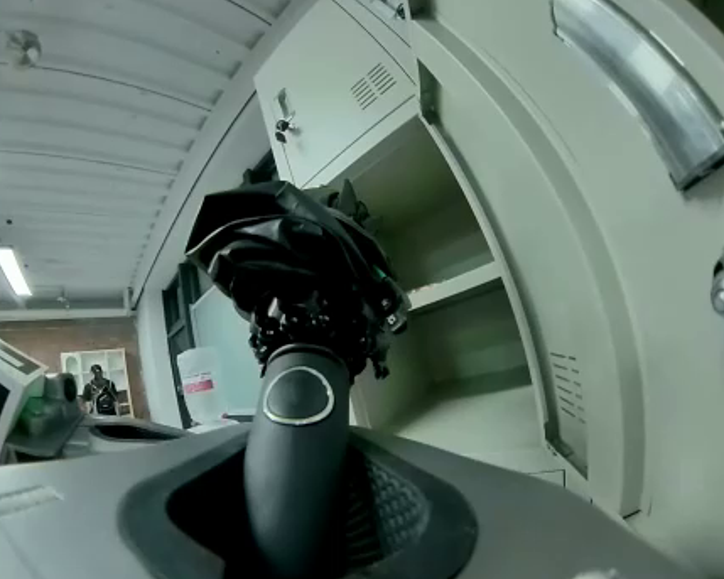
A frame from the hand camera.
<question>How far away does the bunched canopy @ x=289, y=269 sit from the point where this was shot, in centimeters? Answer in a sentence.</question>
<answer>The bunched canopy @ x=289, y=269 has a depth from the camera of 10.3 centimeters.</answer>
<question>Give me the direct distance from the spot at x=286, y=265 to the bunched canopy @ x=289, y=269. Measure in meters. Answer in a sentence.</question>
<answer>As the crow flies, the spot at x=286, y=265 to the bunched canopy @ x=289, y=269 is 0.002 meters.</answer>
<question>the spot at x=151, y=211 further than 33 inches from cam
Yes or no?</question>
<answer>Yes</answer>
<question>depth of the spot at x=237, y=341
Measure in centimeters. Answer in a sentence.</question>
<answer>Looking through the camera, the spot at x=237, y=341 is about 192.2 centimeters away.</answer>
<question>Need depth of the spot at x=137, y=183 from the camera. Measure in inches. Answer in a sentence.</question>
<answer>Seen from the camera, the spot at x=137, y=183 lies at a depth of 64.3 inches.</answer>
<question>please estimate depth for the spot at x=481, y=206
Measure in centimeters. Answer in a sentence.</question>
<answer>From the lens, the spot at x=481, y=206 is about 27.5 centimeters away.</answer>
